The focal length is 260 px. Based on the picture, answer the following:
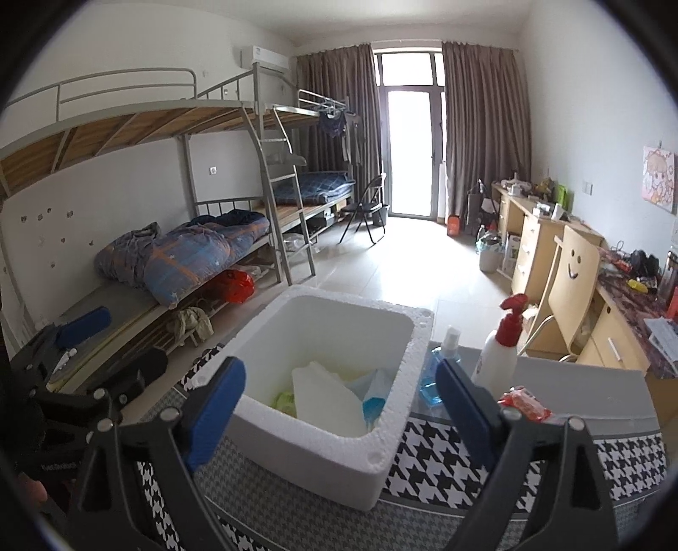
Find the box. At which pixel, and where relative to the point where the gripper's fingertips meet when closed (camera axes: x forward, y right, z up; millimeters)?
(321, 458), offset (5, -12, -67)

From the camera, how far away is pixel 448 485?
0.22m

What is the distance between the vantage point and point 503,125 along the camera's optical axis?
2335mm

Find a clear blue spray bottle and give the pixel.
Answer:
[429,377]

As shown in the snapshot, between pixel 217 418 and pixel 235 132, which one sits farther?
pixel 235 132

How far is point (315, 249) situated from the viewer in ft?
9.04

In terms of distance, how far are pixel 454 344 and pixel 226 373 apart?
257mm

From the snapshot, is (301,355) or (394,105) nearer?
(301,355)

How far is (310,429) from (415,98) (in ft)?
12.75

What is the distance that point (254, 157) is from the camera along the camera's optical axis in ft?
9.34

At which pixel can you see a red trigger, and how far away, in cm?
(509,329), 21.3 cm

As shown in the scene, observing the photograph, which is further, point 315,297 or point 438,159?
point 438,159

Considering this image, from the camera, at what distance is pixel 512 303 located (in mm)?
198

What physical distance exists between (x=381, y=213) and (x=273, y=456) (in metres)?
3.19

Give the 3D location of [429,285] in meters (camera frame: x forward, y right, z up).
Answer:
(2.030, 0.732, 0.024)

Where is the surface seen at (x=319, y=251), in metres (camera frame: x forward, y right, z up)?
(2.710, -0.211, 0.391)

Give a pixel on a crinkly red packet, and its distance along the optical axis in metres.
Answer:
[525, 403], 0.268 metres

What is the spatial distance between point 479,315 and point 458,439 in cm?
162.5

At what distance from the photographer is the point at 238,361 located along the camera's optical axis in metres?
0.10

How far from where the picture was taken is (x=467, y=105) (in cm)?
240.4

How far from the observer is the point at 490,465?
54 millimetres
